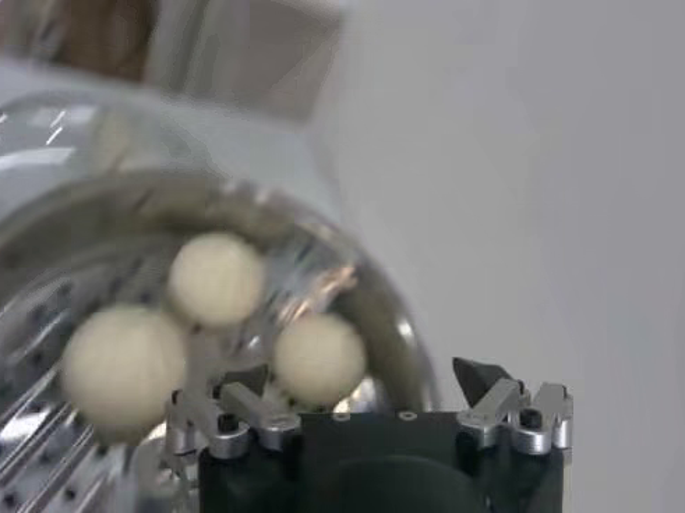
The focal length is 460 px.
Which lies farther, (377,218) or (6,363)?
(377,218)

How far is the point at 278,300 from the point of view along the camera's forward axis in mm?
395

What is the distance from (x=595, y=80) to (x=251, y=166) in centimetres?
49.4

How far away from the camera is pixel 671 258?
0.407 metres

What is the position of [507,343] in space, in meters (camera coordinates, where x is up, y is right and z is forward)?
(-0.101, 0.191, 0.530)

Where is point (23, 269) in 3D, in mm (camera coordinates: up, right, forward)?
(-8, -204, 290)

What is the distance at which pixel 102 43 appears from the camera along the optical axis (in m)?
1.596

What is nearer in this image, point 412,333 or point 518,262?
point 412,333

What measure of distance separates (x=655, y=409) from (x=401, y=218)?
0.387 meters

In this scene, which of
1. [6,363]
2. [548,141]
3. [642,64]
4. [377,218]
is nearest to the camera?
[6,363]

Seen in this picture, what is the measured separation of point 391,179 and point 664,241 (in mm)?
377

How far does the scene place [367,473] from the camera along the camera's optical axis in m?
0.130

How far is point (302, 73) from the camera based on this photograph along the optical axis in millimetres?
937

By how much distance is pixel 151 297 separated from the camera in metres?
0.350

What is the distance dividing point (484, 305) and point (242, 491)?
1.555ft

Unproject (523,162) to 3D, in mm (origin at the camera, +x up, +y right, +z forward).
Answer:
(108, 209, 530)

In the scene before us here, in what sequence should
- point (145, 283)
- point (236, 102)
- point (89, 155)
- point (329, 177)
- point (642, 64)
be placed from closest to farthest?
point (145, 283) → point (642, 64) → point (89, 155) → point (329, 177) → point (236, 102)

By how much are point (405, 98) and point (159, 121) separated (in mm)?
380

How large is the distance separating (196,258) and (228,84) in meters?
1.023

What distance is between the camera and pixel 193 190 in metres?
0.353

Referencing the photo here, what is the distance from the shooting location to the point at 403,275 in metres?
0.669

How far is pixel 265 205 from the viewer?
0.379 metres

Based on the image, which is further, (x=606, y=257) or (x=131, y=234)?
(x=606, y=257)
